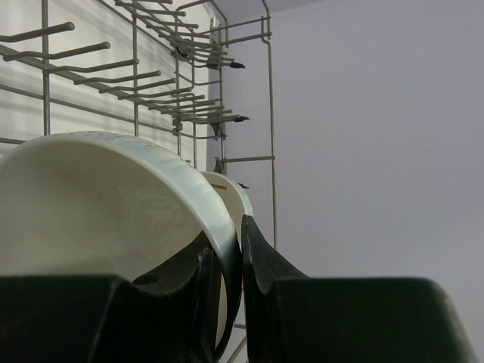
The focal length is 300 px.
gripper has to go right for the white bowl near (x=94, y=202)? no
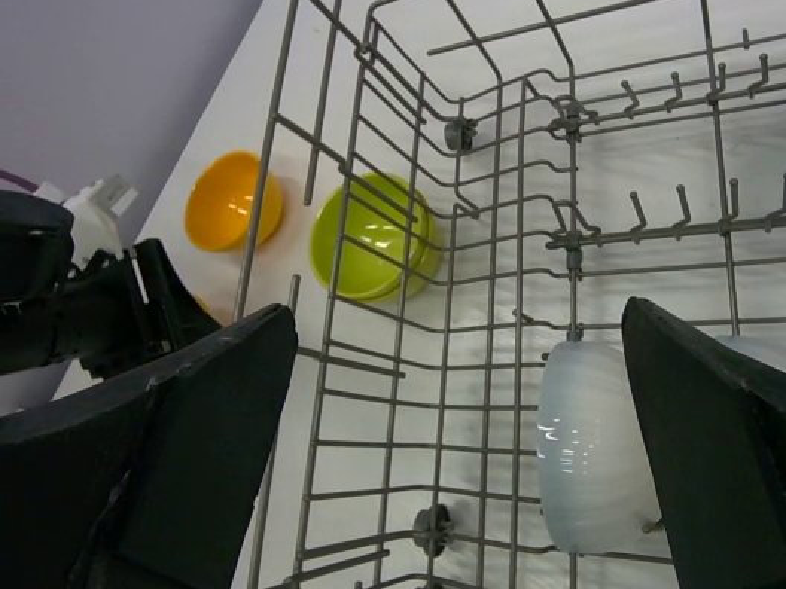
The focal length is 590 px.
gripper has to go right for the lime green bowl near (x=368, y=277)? no
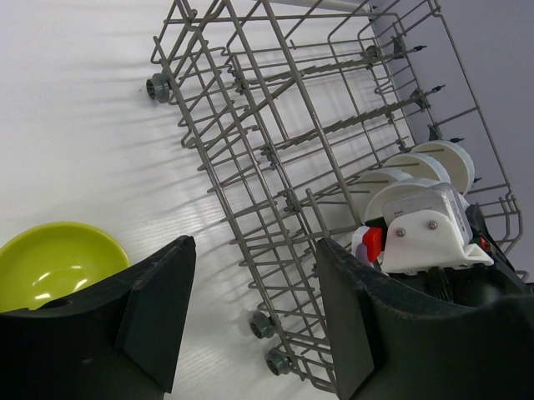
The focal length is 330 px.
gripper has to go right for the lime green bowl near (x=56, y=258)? no
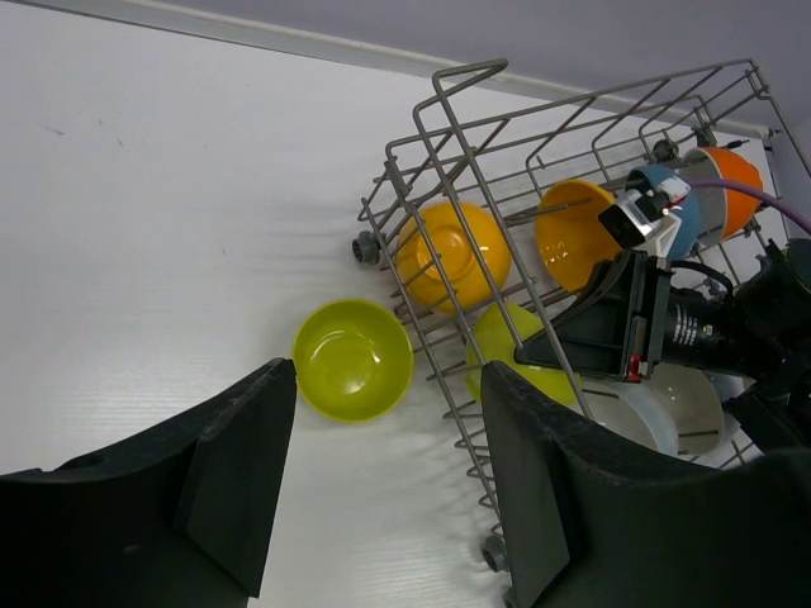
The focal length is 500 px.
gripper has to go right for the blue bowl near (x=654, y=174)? yes
